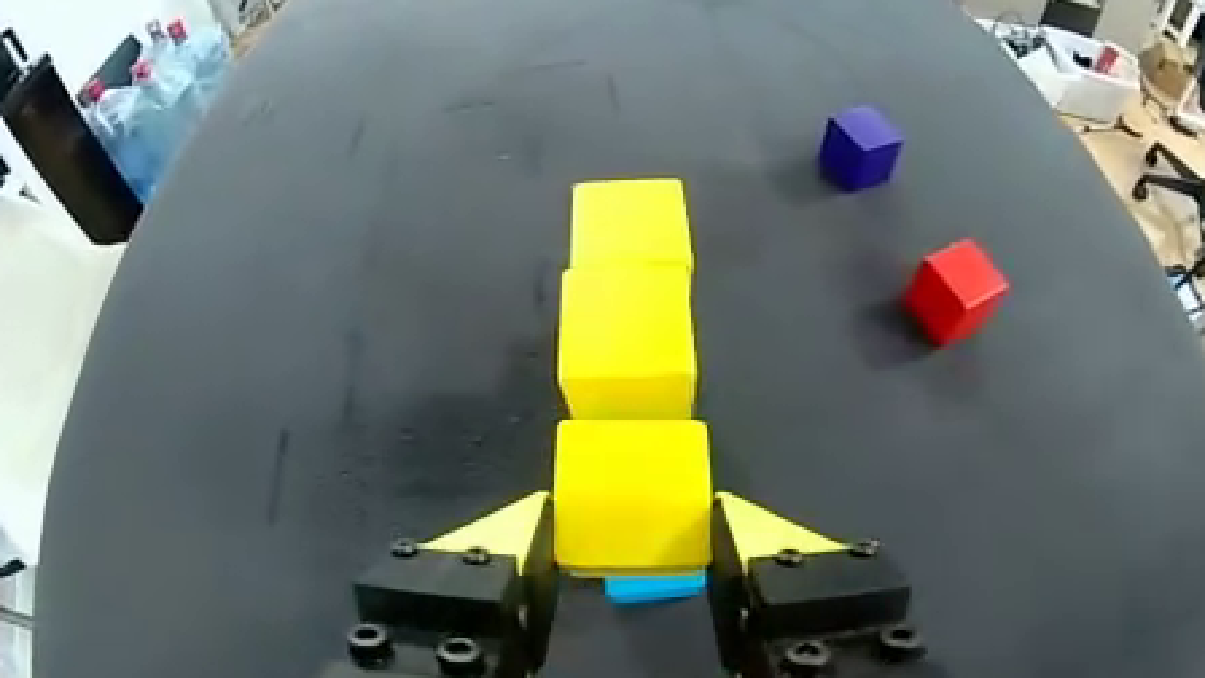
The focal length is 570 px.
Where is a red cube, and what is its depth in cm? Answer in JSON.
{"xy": [956, 294], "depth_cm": 20.3}
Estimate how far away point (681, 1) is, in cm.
41.0
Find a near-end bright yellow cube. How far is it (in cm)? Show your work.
Pixel: (625, 221)
Edge pixels: (571, 224), (687, 224)
Span in pixels = 687 - 571 = 116 px
Actual span ~ 3.0 cm
Distance from the camera = focal length * actual span / span in pixels = 570 * 3.0 / 116 = 14.7 cm
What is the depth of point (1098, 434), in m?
0.189
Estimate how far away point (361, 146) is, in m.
0.313
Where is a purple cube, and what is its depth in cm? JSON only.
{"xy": [859, 152], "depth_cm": 25.7}
